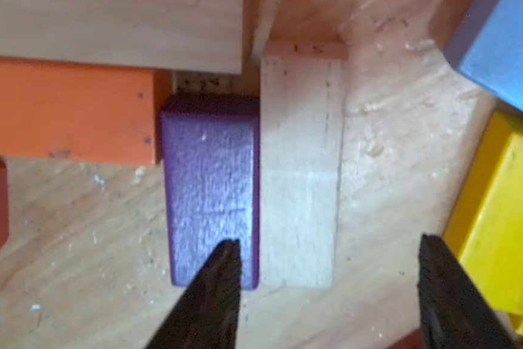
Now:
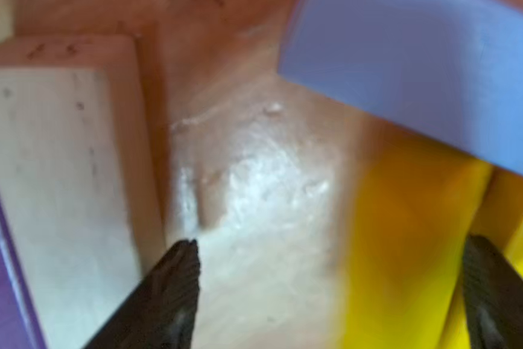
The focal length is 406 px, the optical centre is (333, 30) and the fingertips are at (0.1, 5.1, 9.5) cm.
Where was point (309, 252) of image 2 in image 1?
[439, 216]
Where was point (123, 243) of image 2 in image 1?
[331, 186]
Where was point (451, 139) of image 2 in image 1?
out of view
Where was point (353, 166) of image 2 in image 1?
[479, 150]
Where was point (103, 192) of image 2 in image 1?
[327, 146]
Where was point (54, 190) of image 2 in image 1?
[297, 142]
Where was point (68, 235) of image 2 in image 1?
[297, 176]
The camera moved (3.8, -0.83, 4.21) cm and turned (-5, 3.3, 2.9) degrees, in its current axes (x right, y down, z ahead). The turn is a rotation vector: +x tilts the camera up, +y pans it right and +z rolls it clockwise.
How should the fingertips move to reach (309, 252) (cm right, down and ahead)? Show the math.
Same point in image 1: (439, 216)
Lens distortion: small
With the camera's turn undone = (439, 216) rotated by (5, -3.3, -2.9) degrees = (419, 168)
Disparity in x = 419 - 309 = 110 px
Pixels from centre = 419 - 333 = 86 px
Depth = (focal length * move right - pixels from centre * move ahead) / disparity = (406 * 3.8 - 86 * 4.21) / 110 = (1542.8 - 362.06) / 110 = 1180.74 / 110 = 10.7 cm
Right of the camera: about -0.6 cm
Down from the camera: about 5.5 cm
Offset = (right, down, depth) - fingertips = (-0.6, 5.5, 10.7) - (0.1, 5.1, 9.5) = (-0.7, 0.4, 1.2) cm
Is that point where the fingertips would close? maybe
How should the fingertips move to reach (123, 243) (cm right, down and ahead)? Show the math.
Same point in image 1: (331, 186)
Lens distortion: small
With the camera's turn undone = (331, 186) rotated by (5, -3.3, -2.9) degrees = (315, 147)
Disparity in x = 315 - 123 = 192 px
Pixels from centre = 315 - 333 = -18 px
Depth = (focal length * move right - pixels from centre * move ahead) / disparity = (406 * 3.8 - (-18) * 4.21) / 192 = (1542.8 - (-75.78)) / 192 = 1618.58 / 192 = 8.4 cm
Right of the camera: about -4.4 cm
Down from the camera: about 4.1 cm
Offset = (right, down, depth) - fingertips = (-4.4, 4.1, 8.4) - (0.1, 5.1, 9.5) = (-4.5, -1.0, -1.1) cm
Is that point where the fingertips would close? maybe
